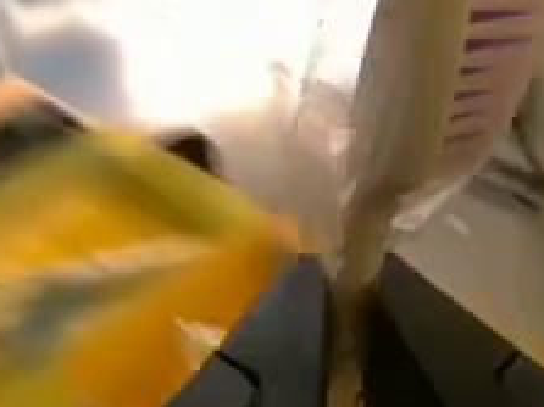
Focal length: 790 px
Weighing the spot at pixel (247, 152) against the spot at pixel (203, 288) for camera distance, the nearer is the spot at pixel (203, 288).
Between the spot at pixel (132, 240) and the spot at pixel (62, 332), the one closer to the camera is the spot at pixel (62, 332).
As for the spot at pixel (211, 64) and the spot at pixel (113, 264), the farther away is the spot at pixel (211, 64).
